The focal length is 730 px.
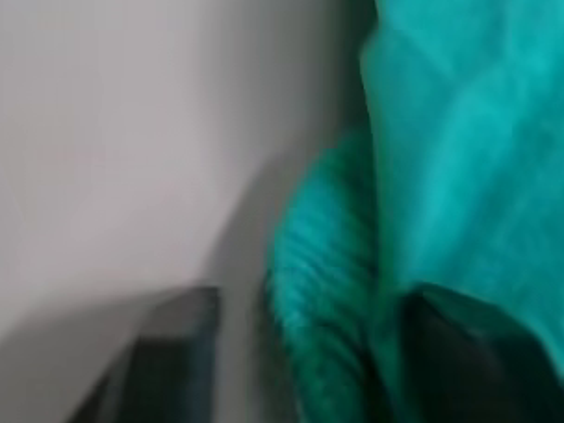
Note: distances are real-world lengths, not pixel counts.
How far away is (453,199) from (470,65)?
0.059ft

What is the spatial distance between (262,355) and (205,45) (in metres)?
0.043

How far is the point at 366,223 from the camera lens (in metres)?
0.103

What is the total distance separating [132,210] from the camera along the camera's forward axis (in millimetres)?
94

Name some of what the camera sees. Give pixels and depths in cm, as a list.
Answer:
- gathered waistband (320, 351): 9.7 cm

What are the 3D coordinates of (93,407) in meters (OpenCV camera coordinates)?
(-0.019, 0.020, 0.072)

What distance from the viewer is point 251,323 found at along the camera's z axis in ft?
0.331

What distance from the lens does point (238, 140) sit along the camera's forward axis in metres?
0.100

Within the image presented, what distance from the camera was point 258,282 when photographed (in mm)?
102

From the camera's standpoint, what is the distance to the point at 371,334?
0.099 meters

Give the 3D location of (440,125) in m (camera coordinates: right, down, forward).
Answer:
(0.021, -0.011, 0.097)

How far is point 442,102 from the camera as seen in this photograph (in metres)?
0.097

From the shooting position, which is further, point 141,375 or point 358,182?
point 358,182

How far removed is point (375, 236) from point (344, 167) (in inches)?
0.42

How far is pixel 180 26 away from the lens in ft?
0.313
